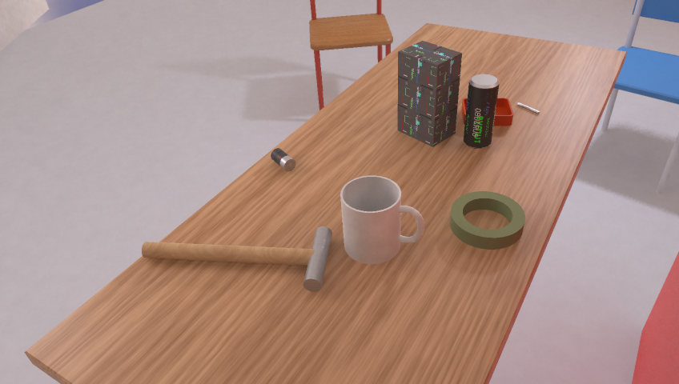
(1) What's the range from the camera to the mug at pixel [375, 227]?
[A] 46.5 cm
[B] 73.6 cm
Solution: B
(2) Compared with the hammer at pixel [253, 255], is the box at pixel [428, 92] closer to the camera?
[A] No
[B] Yes
Solution: A
(3) Guess how far the spot at [552, 266] is from the lens.
[A] 319.9 cm
[B] 127.9 cm
[C] 202.2 cm
[D] 505.9 cm
Solution: C
(4) From the camera's point of view, is the spot at [444, 274] more than 38 cm away?
[A] No
[B] Yes
Solution: B
(5) the spot at [325, 107] vs the spot at [351, 190], which is further away
[A] the spot at [351, 190]
[B] the spot at [325, 107]
Solution: B
(6) Of the spot at [435, 80] and the spot at [367, 186], which has the smaller depth?
[A] the spot at [435, 80]
[B] the spot at [367, 186]
Solution: B
(7) what's the real distance the spot at [552, 266] to the box at pixel [428, 92]
[A] 887.2 cm
[B] 471.9 cm
[C] 133.5 cm
[D] 251.0 cm
Solution: C
